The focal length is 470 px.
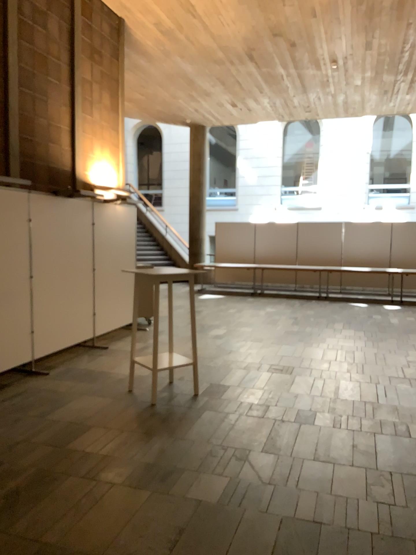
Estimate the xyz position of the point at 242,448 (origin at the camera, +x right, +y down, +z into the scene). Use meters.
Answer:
(0.25, 1.24, 3.26)

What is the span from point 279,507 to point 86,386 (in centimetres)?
248

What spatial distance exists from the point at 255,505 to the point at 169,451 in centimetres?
82

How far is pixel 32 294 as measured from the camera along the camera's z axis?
194 inches

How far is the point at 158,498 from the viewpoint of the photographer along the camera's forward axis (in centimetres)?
265

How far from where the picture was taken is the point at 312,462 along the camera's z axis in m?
3.09

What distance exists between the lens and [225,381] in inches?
183

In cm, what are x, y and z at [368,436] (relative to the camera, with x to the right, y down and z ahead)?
(122, 124, 351)

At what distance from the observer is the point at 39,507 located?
8.41 feet

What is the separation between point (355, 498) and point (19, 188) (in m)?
4.12

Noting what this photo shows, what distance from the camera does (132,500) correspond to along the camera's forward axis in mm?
2625

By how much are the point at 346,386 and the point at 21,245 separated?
3.57m

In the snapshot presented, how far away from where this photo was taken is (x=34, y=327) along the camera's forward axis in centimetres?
499

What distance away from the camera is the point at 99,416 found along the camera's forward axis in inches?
149

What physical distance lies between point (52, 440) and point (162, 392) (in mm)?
1233

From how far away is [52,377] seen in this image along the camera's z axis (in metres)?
4.72

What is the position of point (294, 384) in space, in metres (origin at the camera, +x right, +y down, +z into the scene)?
(0.86, 1.11, 4.59)
